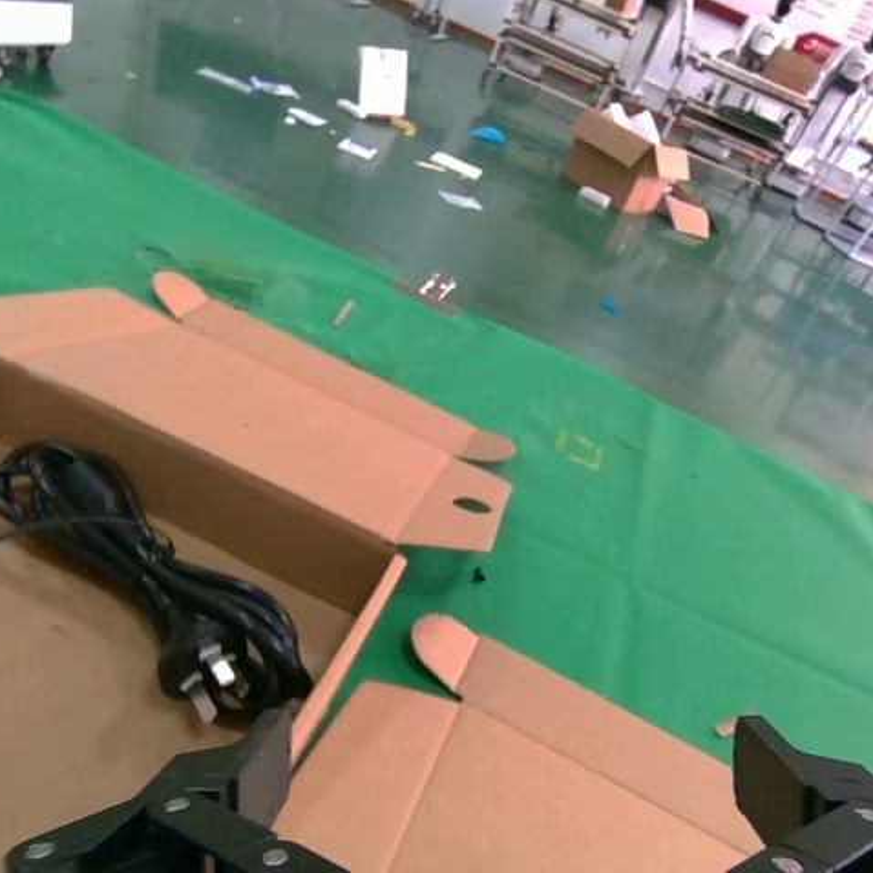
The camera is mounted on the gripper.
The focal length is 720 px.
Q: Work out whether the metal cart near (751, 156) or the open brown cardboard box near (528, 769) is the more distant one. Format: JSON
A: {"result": "metal cart"}
